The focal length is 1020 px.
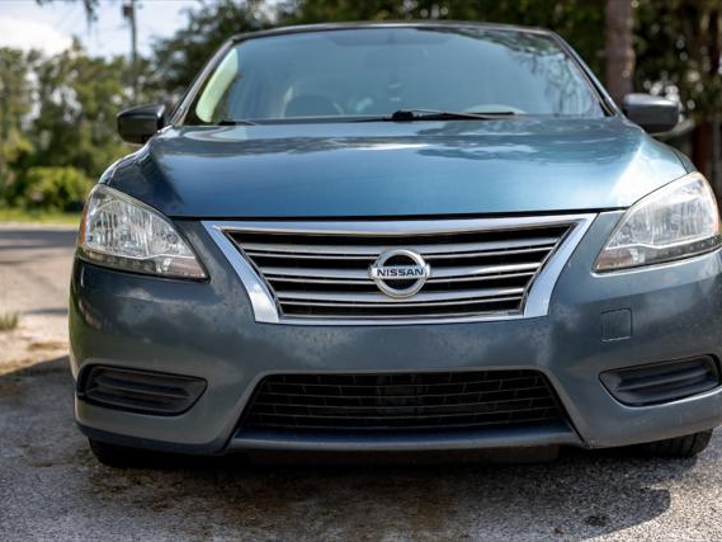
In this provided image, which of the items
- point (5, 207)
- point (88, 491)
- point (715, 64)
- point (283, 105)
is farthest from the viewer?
point (5, 207)

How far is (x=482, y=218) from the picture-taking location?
262cm

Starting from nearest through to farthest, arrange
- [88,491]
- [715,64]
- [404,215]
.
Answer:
1. [404,215]
2. [88,491]
3. [715,64]

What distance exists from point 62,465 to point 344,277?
137 centimetres

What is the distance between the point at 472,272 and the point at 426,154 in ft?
1.59

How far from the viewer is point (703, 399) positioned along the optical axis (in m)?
2.78

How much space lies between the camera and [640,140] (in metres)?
3.20

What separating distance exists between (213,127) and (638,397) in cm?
179

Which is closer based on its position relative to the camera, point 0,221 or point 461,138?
point 461,138

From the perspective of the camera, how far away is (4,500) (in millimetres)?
3021

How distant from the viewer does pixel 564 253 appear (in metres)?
2.62

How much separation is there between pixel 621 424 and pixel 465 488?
58 centimetres

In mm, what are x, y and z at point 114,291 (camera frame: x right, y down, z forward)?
(-656, 54, 2739)

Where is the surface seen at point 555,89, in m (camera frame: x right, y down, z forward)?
(0.75, -0.71, 3.97)

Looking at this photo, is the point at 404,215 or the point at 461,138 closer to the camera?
the point at 404,215

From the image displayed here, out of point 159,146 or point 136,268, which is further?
point 159,146

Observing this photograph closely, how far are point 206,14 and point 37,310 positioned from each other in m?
23.5

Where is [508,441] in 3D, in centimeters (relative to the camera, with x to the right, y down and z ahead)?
(37, 43, 260)

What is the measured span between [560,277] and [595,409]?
36 cm

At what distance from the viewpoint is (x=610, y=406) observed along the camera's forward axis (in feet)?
8.73

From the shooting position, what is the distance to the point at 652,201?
2.81m

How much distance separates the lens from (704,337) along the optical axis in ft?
9.00

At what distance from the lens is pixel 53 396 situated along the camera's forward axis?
14.4ft
